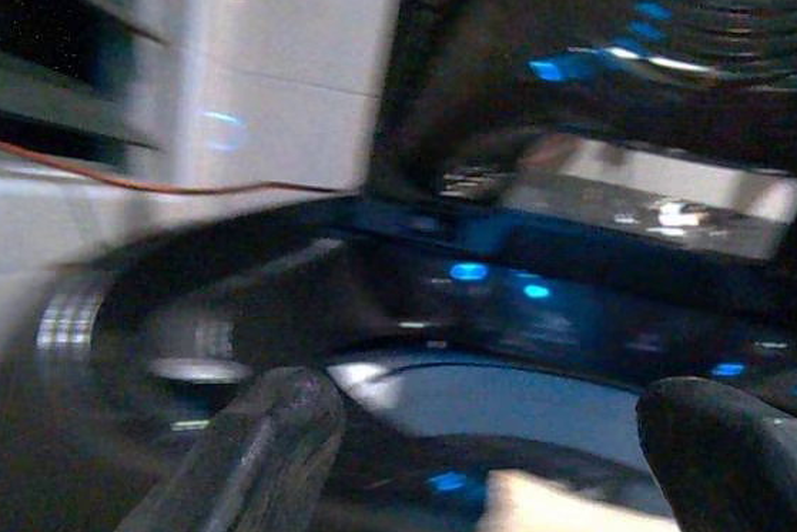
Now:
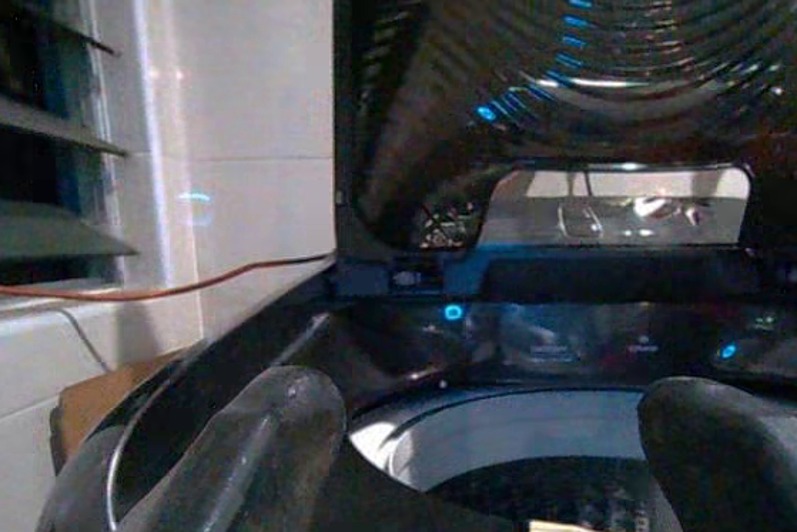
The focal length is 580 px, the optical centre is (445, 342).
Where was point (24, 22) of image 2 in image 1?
out of view
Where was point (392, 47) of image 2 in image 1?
out of view
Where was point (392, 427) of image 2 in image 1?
[378, 369]
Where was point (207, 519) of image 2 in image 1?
on the gripper
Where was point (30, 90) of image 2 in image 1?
out of view
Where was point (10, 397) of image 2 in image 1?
out of view
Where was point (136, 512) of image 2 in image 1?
on the gripper
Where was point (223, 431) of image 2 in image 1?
on the gripper
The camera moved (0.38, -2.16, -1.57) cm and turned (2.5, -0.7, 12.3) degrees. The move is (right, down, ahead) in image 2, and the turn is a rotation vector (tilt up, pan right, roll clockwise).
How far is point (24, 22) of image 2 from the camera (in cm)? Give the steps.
Same point in image 1: out of view, so can't triangulate
Depth ~ 94.5 cm
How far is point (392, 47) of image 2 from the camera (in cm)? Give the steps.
Same point in image 1: out of view, so can't triangulate
Depth ~ 51.3 cm
